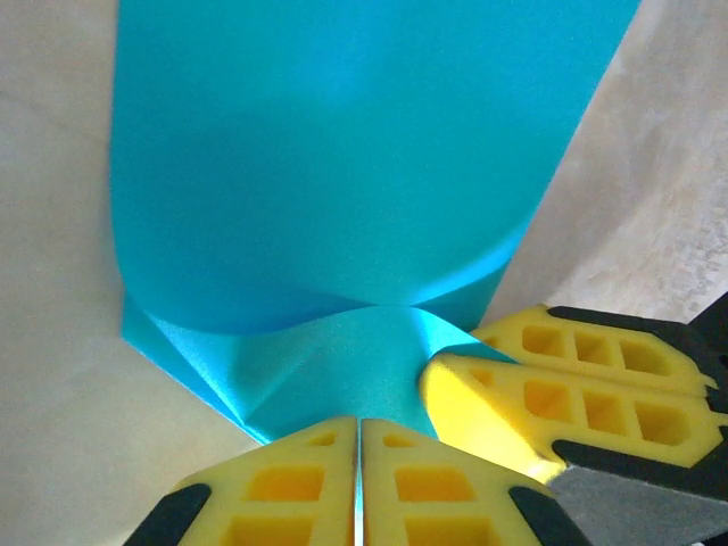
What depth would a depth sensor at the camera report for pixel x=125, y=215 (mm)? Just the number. 61
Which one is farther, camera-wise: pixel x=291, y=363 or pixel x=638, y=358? pixel x=638, y=358
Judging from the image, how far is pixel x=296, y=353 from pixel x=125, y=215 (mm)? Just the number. 42
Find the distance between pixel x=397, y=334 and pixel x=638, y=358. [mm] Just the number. 65
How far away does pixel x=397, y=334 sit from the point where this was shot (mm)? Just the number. 108
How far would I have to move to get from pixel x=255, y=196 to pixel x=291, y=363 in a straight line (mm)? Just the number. 34
